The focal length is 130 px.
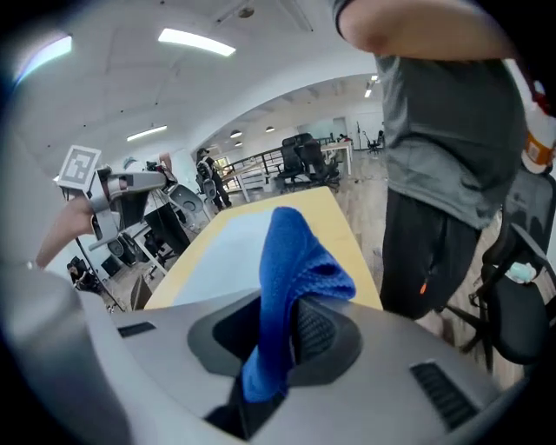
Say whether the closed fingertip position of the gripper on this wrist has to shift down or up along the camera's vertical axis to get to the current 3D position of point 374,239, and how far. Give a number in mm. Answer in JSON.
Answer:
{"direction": "down", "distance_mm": 113}

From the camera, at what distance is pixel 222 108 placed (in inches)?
111.57

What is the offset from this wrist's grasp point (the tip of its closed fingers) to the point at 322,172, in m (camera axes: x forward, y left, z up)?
(1.961, -0.727, 0.909)

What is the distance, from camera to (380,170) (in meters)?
2.811

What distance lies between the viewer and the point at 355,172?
3062mm

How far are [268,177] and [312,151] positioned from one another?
5.406ft

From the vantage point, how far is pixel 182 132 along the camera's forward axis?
3.760 metres

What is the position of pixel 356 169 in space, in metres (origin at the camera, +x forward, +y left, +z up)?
(3.315, -2.213, 1.570)

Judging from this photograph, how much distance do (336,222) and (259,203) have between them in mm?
405

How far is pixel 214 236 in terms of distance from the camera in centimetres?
50.7

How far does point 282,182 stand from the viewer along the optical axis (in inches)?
130.41

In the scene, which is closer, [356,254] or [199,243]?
[356,254]

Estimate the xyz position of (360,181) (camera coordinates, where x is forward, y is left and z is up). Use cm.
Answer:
(250.0, -172.7, 90.9)

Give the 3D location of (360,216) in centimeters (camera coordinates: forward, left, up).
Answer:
(153.6, -103.3, 8.4)

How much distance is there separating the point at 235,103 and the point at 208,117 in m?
1.223

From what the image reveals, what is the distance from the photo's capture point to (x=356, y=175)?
9.376 feet

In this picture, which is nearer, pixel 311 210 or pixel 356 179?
pixel 311 210

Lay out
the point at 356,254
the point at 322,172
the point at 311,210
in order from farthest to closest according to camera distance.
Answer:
the point at 322,172, the point at 311,210, the point at 356,254

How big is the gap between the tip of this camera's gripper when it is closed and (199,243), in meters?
0.508

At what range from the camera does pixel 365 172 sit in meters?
2.895

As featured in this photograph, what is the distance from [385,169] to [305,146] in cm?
268.0

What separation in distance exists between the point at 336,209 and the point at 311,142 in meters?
1.770

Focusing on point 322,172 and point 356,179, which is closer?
point 322,172

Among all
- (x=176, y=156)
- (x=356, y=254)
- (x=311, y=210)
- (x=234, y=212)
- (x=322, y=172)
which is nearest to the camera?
(x=356, y=254)

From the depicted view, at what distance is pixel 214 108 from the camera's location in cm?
289.3

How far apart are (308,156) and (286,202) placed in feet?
5.744

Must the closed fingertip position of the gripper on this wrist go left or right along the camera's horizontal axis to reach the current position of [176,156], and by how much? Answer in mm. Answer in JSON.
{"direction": "left", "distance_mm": 3959}
